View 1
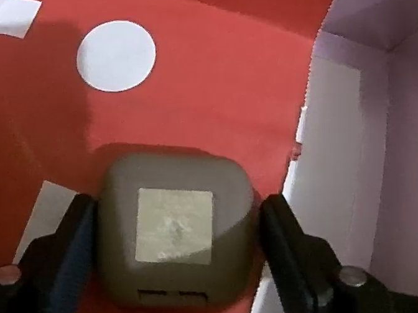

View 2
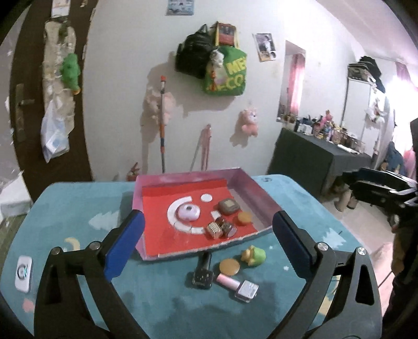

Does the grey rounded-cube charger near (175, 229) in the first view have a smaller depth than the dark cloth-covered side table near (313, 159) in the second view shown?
yep
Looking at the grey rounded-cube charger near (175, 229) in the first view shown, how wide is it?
1.9 inches
